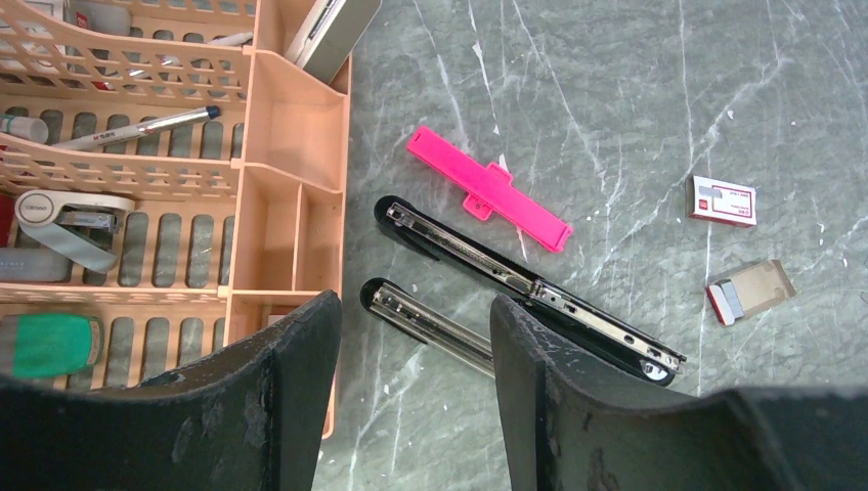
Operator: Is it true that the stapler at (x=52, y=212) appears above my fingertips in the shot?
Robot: Yes
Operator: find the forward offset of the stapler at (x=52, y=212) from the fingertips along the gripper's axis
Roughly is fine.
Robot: 13 cm
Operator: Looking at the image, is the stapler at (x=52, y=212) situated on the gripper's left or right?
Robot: Left
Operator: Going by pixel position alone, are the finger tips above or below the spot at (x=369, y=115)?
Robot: Below
